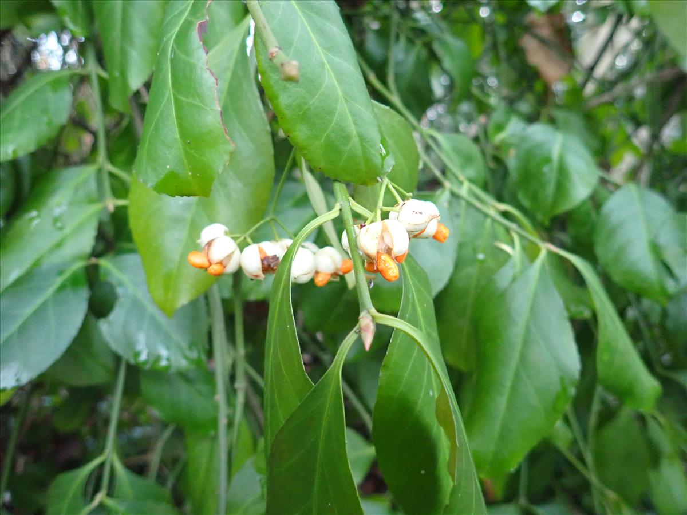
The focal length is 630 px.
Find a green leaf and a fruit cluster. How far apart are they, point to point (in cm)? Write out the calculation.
Green leaf: pixel (226, 194), depth ≈ 15.4 cm
Fruit cluster: pixel (267, 257), depth ≈ 14.1 cm
Gap across the image ≈ 1.9 cm
Depth gap = 15.4 − 14.1 = 1.3 cm
Total distance = √(gap across the image² + depth gap²) = √(1.9² + 1.3²) = 2.3 cm
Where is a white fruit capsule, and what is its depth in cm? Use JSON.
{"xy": [383, 239], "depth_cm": 11.8}
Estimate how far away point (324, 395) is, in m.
0.117
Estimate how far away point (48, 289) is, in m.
0.170
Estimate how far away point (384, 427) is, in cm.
13.4
